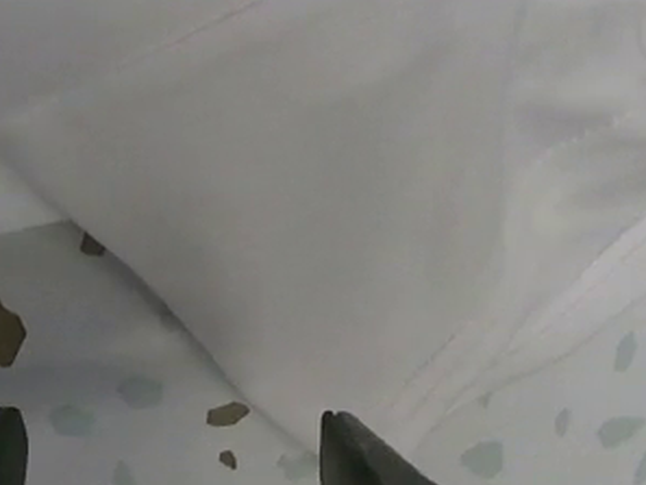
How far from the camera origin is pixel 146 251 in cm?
17.4

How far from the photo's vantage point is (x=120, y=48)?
0.520 ft

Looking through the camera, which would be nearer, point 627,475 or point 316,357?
point 316,357

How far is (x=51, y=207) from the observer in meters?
0.16

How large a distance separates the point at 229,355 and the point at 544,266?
86 millimetres

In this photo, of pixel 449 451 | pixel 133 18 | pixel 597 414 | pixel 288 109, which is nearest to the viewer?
pixel 133 18

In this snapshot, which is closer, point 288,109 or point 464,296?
point 288,109

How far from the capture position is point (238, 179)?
17.9cm

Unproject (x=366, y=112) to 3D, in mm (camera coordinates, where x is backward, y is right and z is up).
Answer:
(-188, 9, 28)

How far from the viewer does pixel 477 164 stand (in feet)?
0.67

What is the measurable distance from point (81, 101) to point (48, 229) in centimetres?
2.6

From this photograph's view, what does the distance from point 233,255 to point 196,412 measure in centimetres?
3.8

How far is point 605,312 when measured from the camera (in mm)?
237

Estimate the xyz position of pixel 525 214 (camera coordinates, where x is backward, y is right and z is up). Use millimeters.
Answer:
(-216, 49, 7)

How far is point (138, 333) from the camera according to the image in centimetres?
17.9

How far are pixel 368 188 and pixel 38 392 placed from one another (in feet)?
0.28

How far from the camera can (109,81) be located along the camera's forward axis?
16.0 centimetres

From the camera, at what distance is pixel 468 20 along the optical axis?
19.3 centimetres

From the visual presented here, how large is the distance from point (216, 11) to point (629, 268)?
0.13 meters

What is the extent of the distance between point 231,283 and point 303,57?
0.165 feet

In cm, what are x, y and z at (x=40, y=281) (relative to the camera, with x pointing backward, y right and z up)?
(-16.6, -5.7, -0.8)

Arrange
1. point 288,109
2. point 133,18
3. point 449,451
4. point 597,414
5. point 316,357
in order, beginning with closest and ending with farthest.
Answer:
1. point 133,18
2. point 288,109
3. point 316,357
4. point 449,451
5. point 597,414
